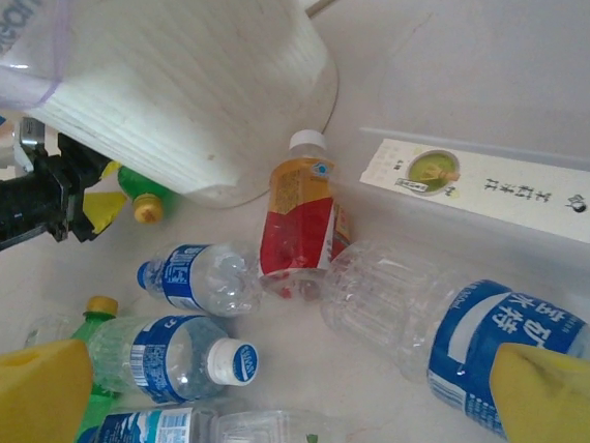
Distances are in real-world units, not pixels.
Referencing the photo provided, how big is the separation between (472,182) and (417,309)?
2.79 inches

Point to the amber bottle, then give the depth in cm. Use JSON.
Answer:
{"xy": [303, 217], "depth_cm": 27.0}

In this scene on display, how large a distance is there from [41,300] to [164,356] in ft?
1.294

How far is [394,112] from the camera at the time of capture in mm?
339

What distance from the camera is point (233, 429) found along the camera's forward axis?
22.9 centimetres

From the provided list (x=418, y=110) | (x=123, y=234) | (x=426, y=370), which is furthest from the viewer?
(x=123, y=234)

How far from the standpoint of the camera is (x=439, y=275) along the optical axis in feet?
0.677

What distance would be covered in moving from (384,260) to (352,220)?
88 millimetres

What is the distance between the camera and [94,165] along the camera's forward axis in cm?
38.9

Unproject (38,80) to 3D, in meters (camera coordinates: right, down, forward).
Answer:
(-0.159, -0.087, 0.245)

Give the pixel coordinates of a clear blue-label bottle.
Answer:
(495,331)

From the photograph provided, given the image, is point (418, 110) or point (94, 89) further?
point (418, 110)

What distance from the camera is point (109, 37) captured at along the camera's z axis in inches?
9.27

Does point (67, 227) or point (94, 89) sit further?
point (67, 227)

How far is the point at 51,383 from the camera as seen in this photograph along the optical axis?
80 mm

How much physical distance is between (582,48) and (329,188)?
0.190m

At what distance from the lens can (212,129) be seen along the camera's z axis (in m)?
0.311

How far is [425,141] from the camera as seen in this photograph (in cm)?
24.1

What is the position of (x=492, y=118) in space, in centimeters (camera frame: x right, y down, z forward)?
(13.7, -7.2, 28.4)
